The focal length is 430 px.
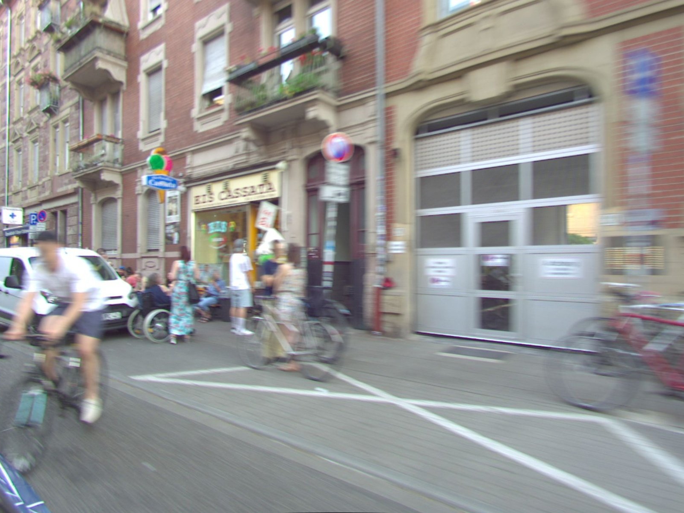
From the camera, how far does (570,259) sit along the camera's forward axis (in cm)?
614

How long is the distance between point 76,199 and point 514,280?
16.5 m

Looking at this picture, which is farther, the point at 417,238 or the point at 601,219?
the point at 417,238

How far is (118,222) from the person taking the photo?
1440cm

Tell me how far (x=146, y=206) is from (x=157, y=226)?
92cm

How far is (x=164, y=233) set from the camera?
12575 millimetres

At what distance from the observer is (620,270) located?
5.53m

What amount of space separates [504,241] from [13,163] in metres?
25.5

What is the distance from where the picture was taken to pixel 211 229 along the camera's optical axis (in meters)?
12.1

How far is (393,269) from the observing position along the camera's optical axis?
766 cm

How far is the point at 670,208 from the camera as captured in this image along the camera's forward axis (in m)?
5.22

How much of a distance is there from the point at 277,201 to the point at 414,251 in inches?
152

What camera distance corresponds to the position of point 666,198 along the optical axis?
5.28 metres

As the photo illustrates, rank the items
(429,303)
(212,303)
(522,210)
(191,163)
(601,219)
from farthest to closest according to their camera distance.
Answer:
(191,163) > (212,303) > (429,303) > (522,210) > (601,219)

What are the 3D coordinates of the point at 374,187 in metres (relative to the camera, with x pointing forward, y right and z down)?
(7.92, 0.60, -1.24)

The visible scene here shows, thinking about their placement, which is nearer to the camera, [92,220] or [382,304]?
[382,304]

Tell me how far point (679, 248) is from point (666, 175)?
879 mm

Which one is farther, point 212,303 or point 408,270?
point 212,303

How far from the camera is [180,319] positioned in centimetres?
759

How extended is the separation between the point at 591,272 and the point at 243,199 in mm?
7406

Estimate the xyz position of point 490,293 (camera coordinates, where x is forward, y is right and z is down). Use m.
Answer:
(6.82, 2.37, 0.57)

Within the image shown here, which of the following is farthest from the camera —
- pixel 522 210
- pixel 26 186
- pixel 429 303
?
pixel 26 186

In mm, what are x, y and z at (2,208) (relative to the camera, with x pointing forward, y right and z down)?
(20155, -16125, -2196)
